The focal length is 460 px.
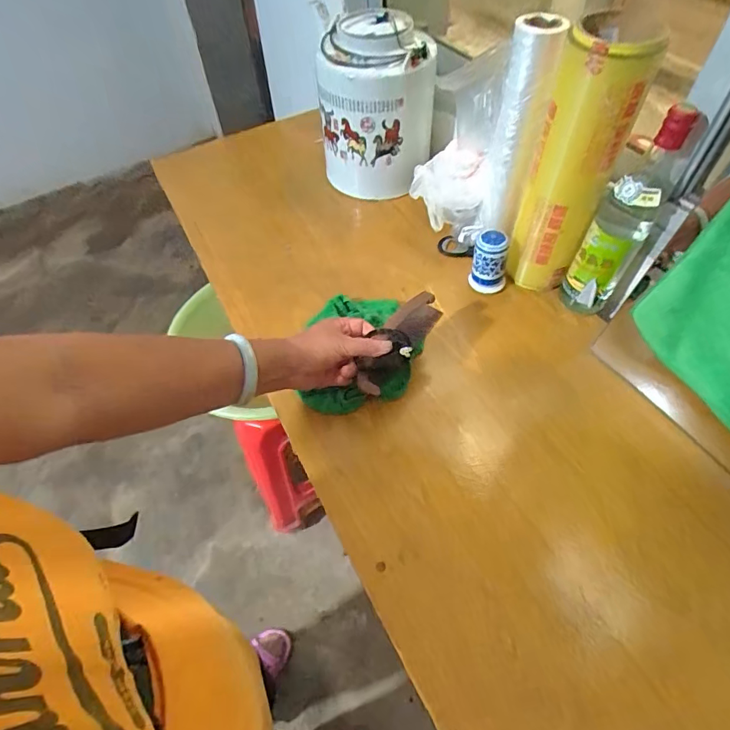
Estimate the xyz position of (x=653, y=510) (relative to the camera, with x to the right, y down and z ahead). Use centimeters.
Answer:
(30.3, 15.3, 48.4)

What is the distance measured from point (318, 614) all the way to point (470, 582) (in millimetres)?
926

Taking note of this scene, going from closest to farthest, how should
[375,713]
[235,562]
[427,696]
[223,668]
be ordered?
[223,668], [427,696], [375,713], [235,562]

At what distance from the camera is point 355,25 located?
2.003ft

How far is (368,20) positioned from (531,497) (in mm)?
626

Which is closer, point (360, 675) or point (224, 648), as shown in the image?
point (224, 648)

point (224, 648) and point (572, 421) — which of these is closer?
point (224, 648)

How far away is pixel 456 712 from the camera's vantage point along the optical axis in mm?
400

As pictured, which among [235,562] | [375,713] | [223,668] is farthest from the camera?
[235,562]

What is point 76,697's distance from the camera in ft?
0.678

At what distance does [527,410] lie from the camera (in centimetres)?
55.6

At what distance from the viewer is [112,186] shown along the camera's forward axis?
6.715ft

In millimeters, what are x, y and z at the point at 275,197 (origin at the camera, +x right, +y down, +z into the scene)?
(-178, -334, 919)

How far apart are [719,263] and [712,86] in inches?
6.55

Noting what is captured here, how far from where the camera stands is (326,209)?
78.0cm

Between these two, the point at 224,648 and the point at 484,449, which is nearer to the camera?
the point at 224,648

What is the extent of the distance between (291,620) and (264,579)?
13.3cm

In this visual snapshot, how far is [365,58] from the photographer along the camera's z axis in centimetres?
60.2

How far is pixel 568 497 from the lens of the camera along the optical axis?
0.485m

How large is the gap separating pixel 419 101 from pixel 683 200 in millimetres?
367

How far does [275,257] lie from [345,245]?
0.394 feet

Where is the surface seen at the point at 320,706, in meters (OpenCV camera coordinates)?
(-0.103, 0.788, 1.065)

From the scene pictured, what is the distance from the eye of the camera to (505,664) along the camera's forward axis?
0.418m
